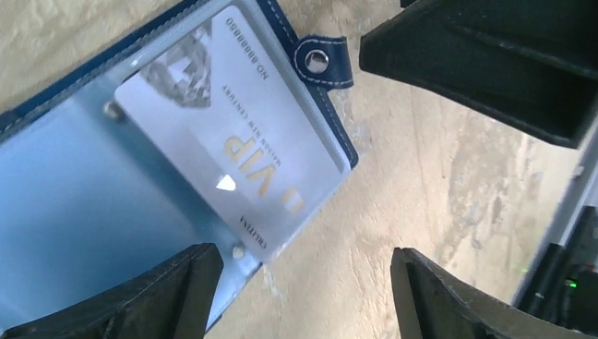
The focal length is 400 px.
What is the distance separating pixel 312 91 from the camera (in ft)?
0.579

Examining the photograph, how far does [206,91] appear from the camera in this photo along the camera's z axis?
14.3cm

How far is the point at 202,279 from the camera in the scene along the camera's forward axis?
131 millimetres

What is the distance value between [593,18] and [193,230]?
147mm

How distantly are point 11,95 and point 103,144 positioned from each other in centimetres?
2.8

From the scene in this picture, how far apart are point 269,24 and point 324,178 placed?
6.8 centimetres

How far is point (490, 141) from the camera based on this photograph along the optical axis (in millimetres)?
289

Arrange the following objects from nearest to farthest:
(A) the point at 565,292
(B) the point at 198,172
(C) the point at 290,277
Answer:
(B) the point at 198,172 → (C) the point at 290,277 → (A) the point at 565,292

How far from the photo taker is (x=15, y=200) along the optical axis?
4.73 inches

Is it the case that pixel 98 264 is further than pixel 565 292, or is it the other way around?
pixel 565 292

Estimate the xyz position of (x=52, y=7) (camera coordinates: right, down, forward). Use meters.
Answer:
(-0.076, -0.049, 0.128)

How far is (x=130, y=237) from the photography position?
140 millimetres

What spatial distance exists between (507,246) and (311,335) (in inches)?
8.32

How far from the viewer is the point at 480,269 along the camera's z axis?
0.303 metres

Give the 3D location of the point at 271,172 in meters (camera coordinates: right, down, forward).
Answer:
(-0.011, 0.001, 0.160)

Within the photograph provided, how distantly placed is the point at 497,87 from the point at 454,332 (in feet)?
0.290

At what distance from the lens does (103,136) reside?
5.21 inches

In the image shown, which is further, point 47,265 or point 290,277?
point 290,277

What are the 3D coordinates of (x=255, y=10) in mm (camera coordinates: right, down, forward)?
(-17, -62, 159)

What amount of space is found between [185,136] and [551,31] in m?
0.121

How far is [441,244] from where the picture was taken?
0.872 ft

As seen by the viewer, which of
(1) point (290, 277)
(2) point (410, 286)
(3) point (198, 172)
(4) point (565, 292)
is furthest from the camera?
(4) point (565, 292)
